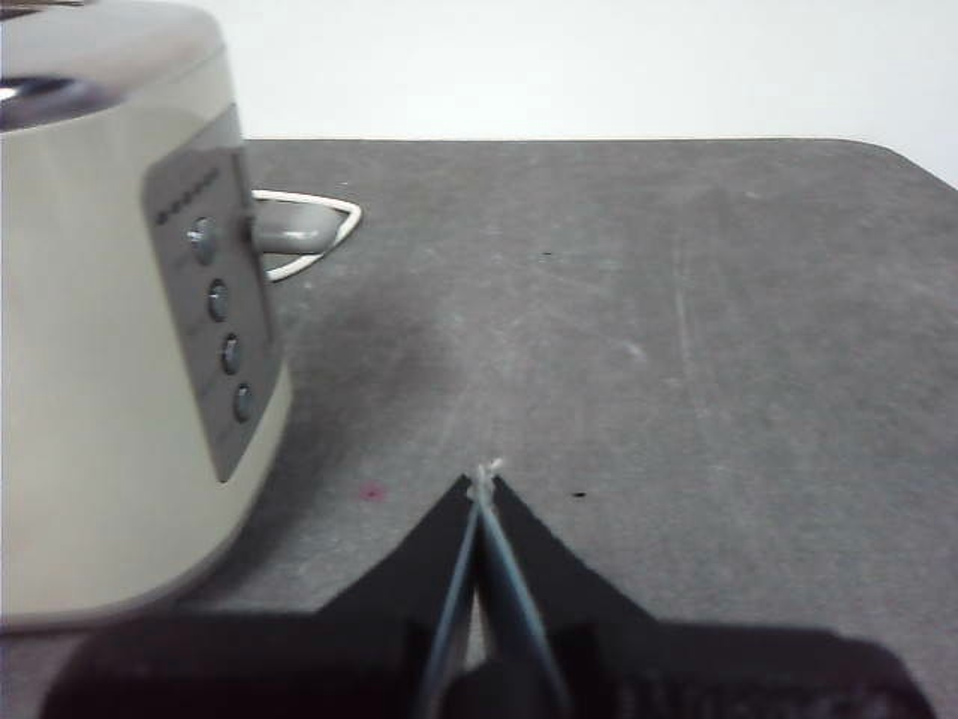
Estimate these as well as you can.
- L/R of the toaster w.r.t. gripper: left
- the toaster camera distance: 19.2 cm
